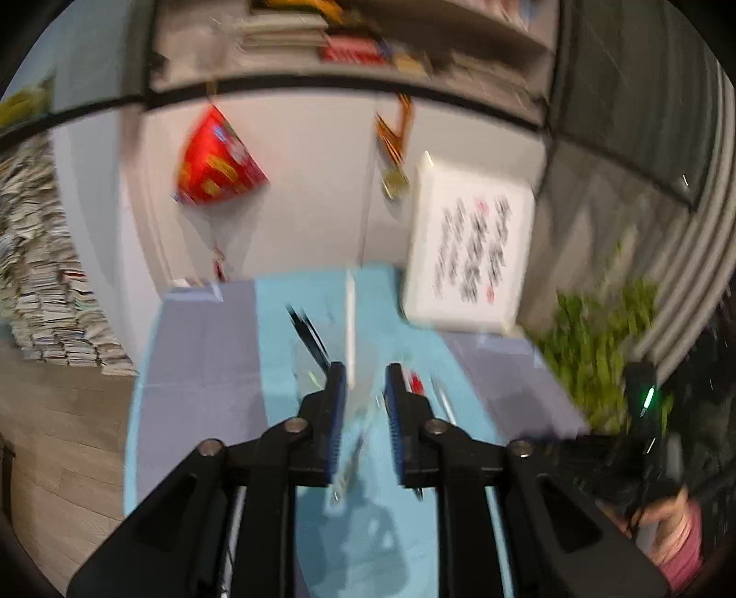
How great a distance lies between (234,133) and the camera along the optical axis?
1.348 ft

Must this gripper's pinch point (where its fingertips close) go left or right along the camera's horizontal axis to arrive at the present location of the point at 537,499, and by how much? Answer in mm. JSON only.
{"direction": "right", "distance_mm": 40}

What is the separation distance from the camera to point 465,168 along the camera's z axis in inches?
14.15

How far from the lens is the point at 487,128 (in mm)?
570

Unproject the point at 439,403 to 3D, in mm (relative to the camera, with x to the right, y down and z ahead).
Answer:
(83, 123, 315)

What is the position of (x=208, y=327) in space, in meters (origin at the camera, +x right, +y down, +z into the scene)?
(-0.231, 0.038, 0.357)

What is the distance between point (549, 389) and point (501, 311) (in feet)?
0.482

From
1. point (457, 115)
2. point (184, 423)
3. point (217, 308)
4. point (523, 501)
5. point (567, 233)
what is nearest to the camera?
point (523, 501)

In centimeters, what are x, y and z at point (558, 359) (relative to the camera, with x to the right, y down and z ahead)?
(44.3, 13.8, 54.6)

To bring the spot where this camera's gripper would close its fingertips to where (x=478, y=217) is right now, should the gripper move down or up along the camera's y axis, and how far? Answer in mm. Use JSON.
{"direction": "up", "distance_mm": 155}

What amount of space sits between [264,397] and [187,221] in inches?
18.95

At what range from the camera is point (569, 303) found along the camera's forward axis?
0.511 m

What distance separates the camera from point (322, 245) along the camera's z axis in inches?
26.86

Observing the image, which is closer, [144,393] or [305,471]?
[305,471]

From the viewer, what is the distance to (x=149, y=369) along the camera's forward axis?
0.281 metres

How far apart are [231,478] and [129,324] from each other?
820 mm

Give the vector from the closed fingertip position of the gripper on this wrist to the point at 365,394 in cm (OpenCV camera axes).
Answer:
(-0.4, 7.5, 18.6)

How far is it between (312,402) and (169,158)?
0.619 meters

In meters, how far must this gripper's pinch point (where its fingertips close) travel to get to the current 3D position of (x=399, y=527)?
0.192

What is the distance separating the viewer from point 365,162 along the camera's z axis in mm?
570

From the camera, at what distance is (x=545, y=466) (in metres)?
0.055

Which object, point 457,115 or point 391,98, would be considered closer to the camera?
point 391,98

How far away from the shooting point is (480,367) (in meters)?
0.366

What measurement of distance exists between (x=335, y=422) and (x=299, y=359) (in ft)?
0.900

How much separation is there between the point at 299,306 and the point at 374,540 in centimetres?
33.0

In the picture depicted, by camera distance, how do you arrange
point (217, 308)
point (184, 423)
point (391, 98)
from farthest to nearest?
point (391, 98)
point (217, 308)
point (184, 423)

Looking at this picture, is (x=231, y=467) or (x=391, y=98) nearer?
(x=231, y=467)
